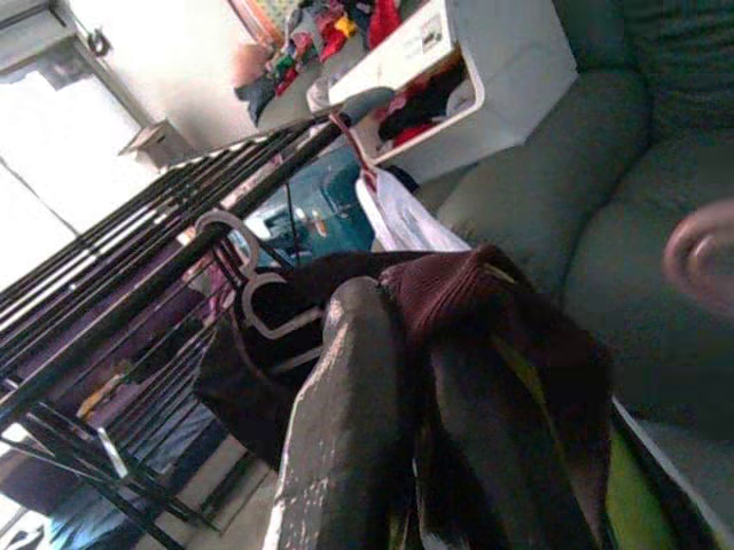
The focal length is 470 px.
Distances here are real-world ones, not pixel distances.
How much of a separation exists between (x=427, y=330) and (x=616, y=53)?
1060 millimetres

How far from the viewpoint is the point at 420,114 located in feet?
2.889

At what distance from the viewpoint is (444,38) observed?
2.301 feet

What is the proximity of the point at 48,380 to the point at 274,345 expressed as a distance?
175 millimetres

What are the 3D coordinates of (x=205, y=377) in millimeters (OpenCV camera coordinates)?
(-158, 98, 445)

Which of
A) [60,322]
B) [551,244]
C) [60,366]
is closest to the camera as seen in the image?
[60,366]

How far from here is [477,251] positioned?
79 mm

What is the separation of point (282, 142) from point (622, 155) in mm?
609

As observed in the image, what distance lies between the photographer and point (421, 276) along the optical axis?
77mm

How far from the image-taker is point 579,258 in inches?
27.78

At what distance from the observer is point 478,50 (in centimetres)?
75.2

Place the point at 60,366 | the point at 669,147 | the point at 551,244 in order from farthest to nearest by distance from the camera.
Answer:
the point at 669,147, the point at 551,244, the point at 60,366

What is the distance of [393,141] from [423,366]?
0.907 metres

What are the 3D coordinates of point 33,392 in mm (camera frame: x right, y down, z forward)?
(-210, 73, 287)

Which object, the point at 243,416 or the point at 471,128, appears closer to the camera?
the point at 243,416

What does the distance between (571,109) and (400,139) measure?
32.6cm

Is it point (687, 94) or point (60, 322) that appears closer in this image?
point (60, 322)

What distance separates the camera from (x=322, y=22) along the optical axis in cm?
147.0

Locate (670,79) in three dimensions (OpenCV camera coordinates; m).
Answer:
(0.547, -0.360, 0.849)

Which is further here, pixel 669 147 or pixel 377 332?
pixel 669 147

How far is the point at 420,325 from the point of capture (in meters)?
0.068

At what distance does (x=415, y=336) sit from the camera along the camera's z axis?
0.068 m

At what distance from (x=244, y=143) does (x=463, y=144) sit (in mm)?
390
